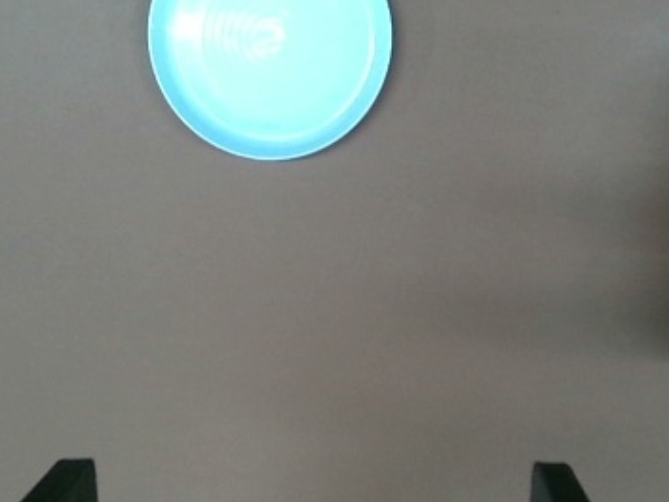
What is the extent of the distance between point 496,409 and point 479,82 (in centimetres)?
27.4

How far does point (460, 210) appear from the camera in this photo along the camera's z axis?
0.59m

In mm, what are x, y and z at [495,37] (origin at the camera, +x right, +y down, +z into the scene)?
(125, -166, 564)

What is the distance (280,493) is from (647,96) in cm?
45.3

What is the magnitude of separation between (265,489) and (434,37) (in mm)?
408

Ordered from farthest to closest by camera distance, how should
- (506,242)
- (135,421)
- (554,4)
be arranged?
(135,421), (506,242), (554,4)

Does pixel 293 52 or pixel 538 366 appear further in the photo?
pixel 538 366

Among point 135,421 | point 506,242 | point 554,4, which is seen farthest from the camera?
point 135,421

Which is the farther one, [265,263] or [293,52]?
[265,263]

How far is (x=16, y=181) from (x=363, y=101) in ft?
0.95

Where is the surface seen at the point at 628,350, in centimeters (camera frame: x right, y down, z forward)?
(24.7, 8.4, 61.3)

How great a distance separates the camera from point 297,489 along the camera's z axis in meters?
0.65

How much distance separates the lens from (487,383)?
62.4cm

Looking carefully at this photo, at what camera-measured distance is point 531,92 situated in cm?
57.1

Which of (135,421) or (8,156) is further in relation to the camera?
(135,421)

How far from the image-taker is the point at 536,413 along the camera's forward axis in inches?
24.71

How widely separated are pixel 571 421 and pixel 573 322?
8.8 cm

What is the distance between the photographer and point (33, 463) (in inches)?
25.79

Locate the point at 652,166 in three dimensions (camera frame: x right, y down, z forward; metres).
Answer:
(0.256, -0.068, 0.580)

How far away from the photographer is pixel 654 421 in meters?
0.62

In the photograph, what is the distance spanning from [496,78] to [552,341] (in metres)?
0.22

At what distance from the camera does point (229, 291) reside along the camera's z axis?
0.62m

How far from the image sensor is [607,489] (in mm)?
640
